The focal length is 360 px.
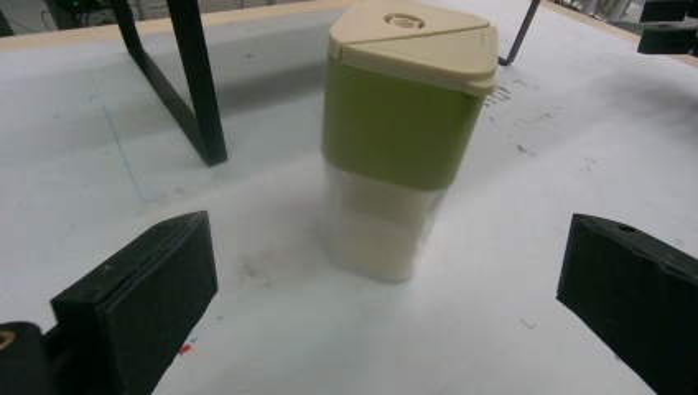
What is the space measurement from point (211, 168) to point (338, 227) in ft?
0.400

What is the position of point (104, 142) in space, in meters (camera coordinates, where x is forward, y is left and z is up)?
(0.263, 0.181, 0.041)

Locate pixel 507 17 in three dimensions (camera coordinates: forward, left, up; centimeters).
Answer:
(54.1, -24.1, 27.5)

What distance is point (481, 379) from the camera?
0.563 ft

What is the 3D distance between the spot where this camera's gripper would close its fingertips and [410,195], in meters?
0.043

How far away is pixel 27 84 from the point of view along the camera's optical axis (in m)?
0.304

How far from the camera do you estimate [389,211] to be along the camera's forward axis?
16.3 centimetres

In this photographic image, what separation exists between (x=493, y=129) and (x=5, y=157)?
1.233ft

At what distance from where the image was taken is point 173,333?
0.234ft

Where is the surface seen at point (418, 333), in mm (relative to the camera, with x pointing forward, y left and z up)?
(184, -36, -70)

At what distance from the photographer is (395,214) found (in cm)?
16.3

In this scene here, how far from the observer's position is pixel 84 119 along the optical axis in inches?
11.00

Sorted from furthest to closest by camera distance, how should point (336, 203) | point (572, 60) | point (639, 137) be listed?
point (572, 60)
point (639, 137)
point (336, 203)

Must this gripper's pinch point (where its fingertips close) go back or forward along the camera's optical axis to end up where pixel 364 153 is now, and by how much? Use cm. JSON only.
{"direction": "forward", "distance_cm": 2.9}

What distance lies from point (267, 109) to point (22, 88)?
20.6 cm

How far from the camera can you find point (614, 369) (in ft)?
0.593

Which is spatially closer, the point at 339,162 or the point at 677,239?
the point at 339,162

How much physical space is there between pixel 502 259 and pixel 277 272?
0.452 feet

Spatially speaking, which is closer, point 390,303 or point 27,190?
point 390,303

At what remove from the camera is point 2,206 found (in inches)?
8.47

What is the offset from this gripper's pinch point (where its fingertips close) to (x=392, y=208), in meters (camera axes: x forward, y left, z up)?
(0.047, -0.010, 0.003)

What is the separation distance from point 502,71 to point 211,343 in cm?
40.1

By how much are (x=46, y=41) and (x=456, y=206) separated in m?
0.426

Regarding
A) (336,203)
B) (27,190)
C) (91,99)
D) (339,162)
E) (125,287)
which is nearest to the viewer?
(125,287)

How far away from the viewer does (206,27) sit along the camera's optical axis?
41.8cm

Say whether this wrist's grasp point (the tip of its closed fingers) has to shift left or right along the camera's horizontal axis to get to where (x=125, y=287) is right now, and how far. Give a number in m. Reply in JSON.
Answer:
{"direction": "left", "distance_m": 0.046}

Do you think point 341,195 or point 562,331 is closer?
point 341,195
